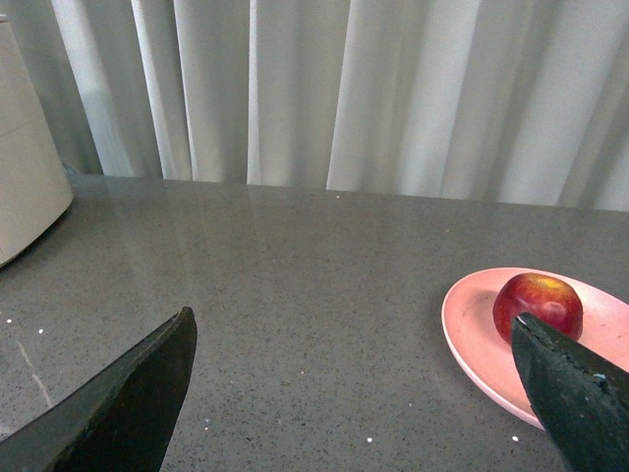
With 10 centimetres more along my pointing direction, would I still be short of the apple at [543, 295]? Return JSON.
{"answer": true}
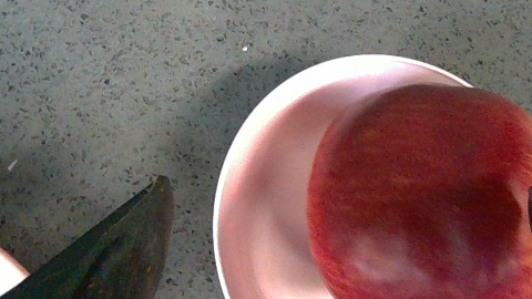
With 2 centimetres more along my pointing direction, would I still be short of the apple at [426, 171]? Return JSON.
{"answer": false}
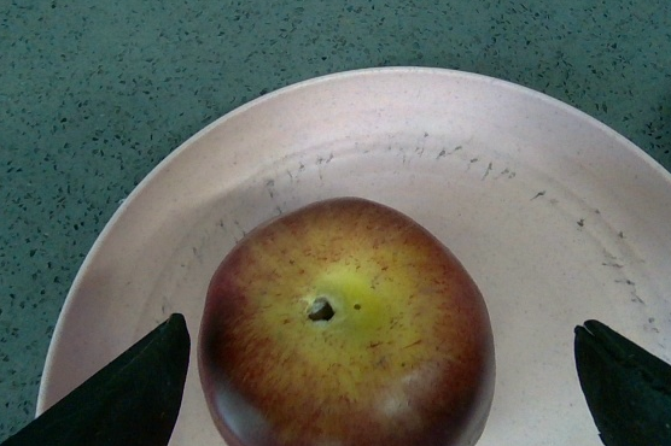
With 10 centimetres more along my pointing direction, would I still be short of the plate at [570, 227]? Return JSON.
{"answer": false}
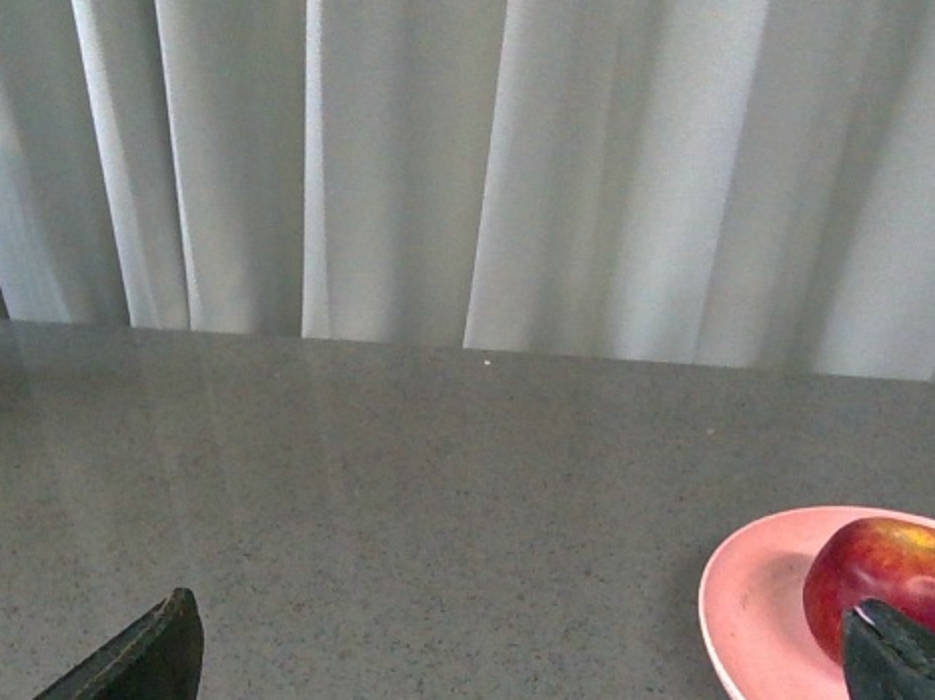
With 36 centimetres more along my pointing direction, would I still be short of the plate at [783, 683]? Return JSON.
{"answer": false}
